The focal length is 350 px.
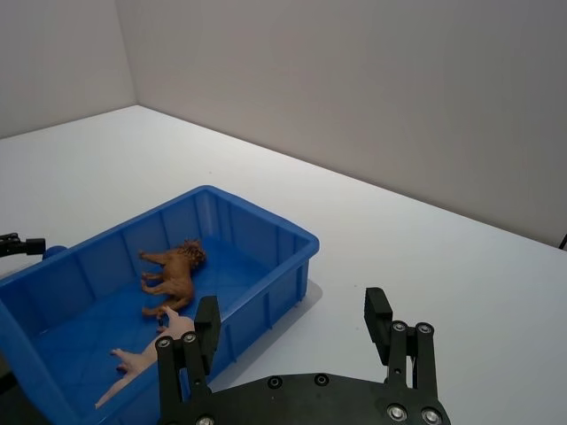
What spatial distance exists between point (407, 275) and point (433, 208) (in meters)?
0.162

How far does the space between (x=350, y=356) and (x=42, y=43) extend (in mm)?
853

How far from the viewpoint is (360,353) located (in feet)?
1.049

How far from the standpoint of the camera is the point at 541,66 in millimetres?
379

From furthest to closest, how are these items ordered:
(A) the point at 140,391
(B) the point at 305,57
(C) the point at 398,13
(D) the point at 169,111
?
(D) the point at 169,111, (B) the point at 305,57, (C) the point at 398,13, (A) the point at 140,391

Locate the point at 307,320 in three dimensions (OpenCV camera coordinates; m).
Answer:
(0.026, 0.108, 0.352)

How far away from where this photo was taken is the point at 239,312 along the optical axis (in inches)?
10.84

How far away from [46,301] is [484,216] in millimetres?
538

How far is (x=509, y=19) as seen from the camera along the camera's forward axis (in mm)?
379

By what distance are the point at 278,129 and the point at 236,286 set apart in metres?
0.376

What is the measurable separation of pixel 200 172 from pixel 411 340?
523 millimetres

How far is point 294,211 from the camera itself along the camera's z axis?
20.27 inches

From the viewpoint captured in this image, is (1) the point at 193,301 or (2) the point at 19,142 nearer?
(1) the point at 193,301

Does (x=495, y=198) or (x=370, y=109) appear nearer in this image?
(x=495, y=198)

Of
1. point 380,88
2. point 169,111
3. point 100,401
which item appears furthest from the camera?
point 169,111

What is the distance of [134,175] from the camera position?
604 mm

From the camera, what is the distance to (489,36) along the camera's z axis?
398 millimetres

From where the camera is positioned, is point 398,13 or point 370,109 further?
point 370,109

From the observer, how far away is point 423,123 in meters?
0.490

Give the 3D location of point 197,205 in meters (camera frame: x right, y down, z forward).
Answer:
(-0.103, -0.009, 0.426)

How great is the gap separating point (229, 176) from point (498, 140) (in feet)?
1.313

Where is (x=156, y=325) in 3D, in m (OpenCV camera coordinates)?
(-0.123, 0.111, 0.341)

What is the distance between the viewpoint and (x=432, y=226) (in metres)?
0.480
